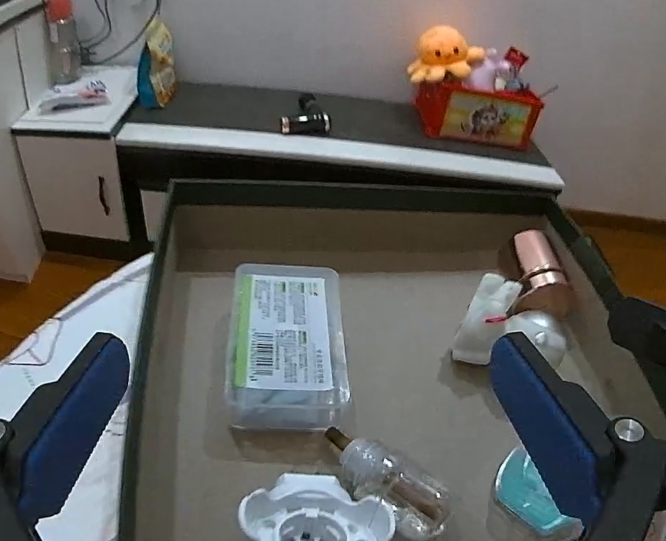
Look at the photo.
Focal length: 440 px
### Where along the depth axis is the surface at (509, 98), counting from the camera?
106.3 centimetres

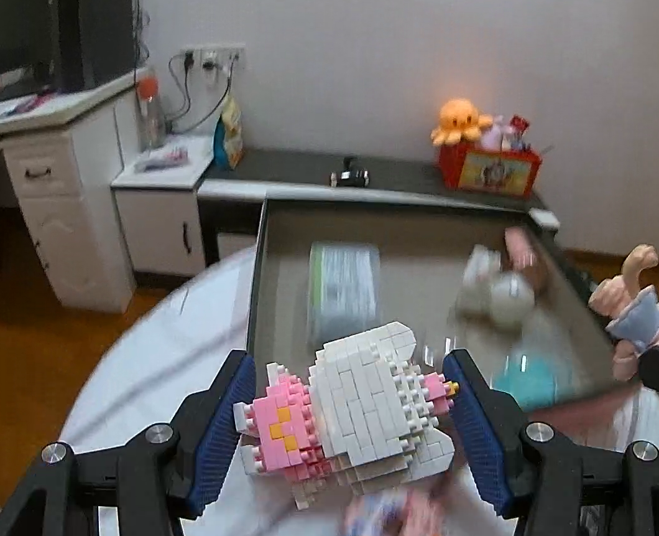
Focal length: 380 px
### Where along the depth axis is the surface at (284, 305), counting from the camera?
31.6 centimetres

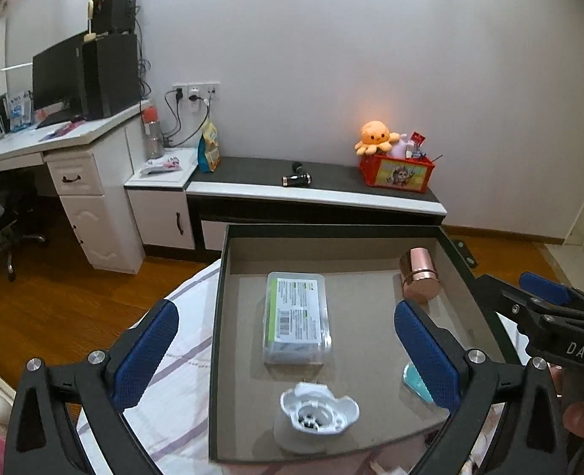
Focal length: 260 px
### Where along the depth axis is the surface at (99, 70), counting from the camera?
66.1 centimetres

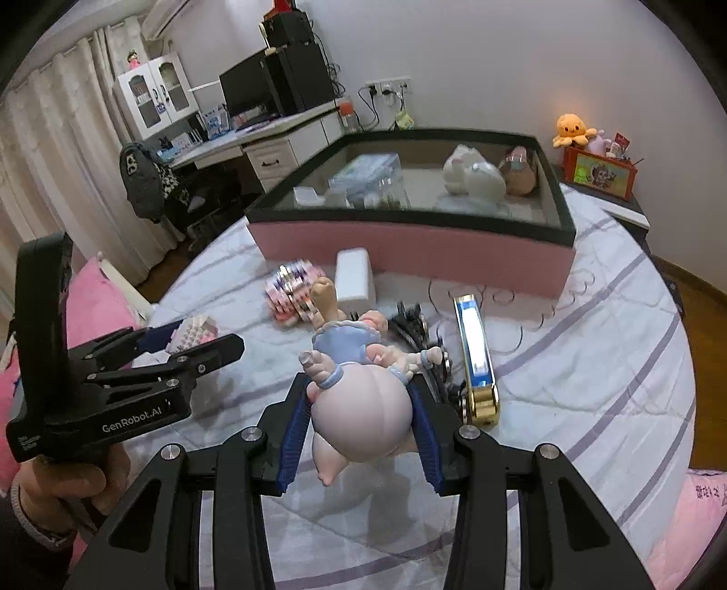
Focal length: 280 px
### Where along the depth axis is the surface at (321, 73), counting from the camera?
101.7 centimetres

